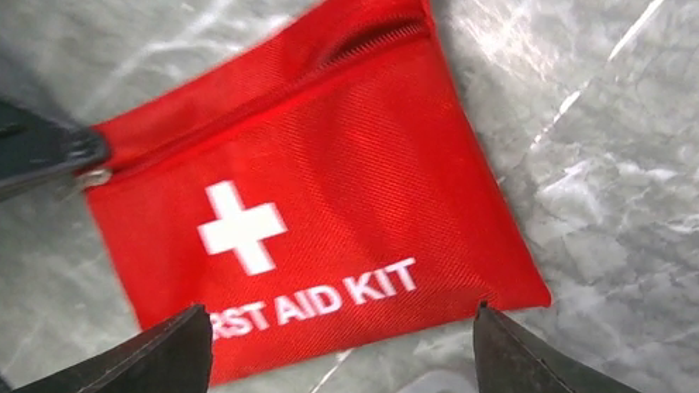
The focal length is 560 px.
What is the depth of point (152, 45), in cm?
25.7
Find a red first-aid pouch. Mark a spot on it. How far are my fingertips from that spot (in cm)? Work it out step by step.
Where the fingertips would meet: at (341, 320), depth ≈ 14.9 cm
Red first-aid pouch: at (309, 193), depth ≈ 21.3 cm
Ahead = object depth − fingertip depth = 21.3 − 14.9 = 6.4 cm
Right of the fingertips ≈ -1.5 cm
Down from the fingertips ≈ -4.1 cm
Straight-line distance = √(ahead² + right² + down²) = √(6.4² + (-1.5)² + (-4.1)²) = 7.7 cm
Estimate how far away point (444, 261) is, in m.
0.208
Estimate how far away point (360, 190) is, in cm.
20.8
